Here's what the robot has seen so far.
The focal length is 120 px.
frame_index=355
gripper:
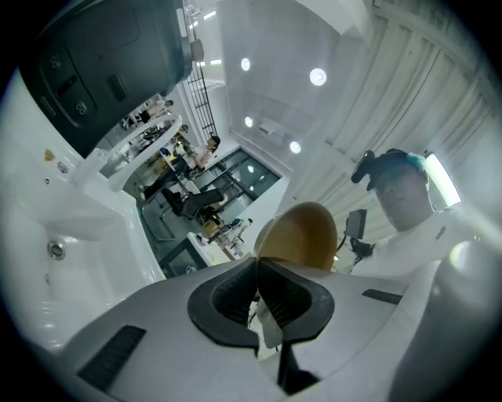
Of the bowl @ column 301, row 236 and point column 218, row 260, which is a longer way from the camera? point column 218, row 260
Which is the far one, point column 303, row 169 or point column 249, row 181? point column 249, row 181
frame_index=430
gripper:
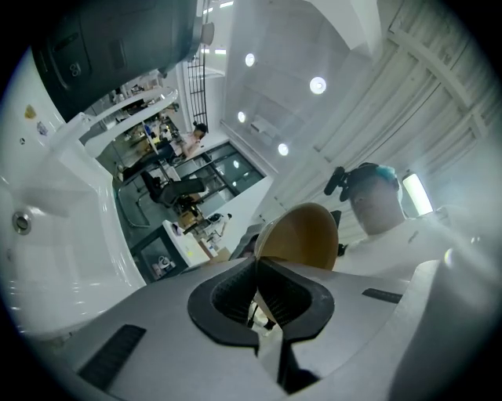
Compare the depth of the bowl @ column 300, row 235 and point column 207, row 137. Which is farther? point column 207, row 137
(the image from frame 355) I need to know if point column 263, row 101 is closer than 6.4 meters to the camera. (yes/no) yes
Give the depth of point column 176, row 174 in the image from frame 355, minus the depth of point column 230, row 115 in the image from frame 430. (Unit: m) -3.70 meters
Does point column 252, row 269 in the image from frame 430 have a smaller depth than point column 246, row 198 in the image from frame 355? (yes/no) yes
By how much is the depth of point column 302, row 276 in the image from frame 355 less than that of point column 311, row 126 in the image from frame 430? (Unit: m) 1.37 meters
